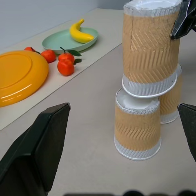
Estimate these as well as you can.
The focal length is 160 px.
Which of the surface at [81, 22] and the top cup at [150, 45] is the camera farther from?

the surface at [81, 22]

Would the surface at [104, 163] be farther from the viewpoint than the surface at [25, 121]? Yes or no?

no

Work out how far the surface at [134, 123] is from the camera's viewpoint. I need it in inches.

7.2 inches

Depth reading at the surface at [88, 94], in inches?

13.6 inches

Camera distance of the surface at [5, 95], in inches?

14.1 inches

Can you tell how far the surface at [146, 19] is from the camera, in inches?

5.1 inches

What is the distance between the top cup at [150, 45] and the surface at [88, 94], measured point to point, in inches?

8.7 inches

